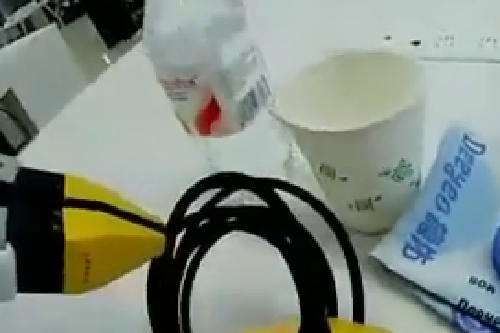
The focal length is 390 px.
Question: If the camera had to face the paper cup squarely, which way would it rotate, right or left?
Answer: right

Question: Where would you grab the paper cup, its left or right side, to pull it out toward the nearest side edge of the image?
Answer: right

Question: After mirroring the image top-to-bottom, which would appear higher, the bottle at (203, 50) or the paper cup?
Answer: the paper cup

